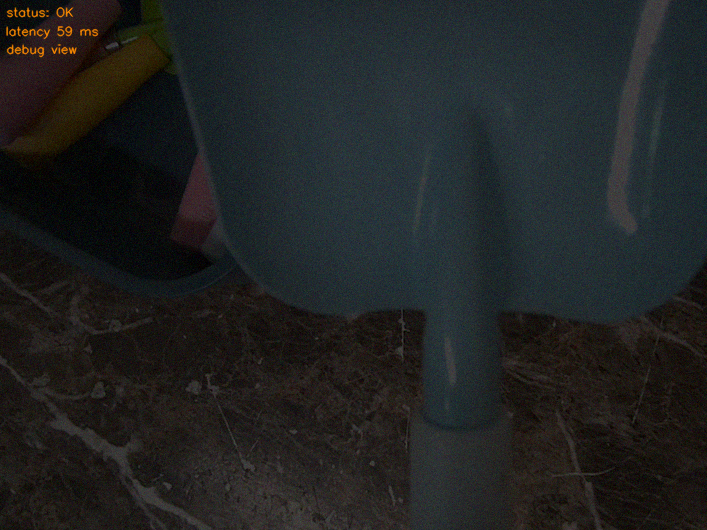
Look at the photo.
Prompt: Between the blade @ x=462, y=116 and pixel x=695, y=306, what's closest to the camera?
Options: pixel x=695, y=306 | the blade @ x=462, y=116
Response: the blade @ x=462, y=116

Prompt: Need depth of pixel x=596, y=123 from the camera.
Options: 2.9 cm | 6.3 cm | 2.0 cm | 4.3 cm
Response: 6.3 cm

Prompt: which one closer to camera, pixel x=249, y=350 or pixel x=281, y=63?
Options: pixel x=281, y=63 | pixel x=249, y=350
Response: pixel x=281, y=63

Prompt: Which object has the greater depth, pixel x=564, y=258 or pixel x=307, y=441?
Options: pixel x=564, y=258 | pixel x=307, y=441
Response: pixel x=307, y=441

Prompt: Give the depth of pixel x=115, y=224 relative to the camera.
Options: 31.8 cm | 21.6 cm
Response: 31.8 cm

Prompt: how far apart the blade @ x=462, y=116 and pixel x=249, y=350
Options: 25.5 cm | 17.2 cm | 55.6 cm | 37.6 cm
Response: 25.5 cm

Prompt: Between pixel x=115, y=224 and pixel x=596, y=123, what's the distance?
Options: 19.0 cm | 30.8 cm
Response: 30.8 cm

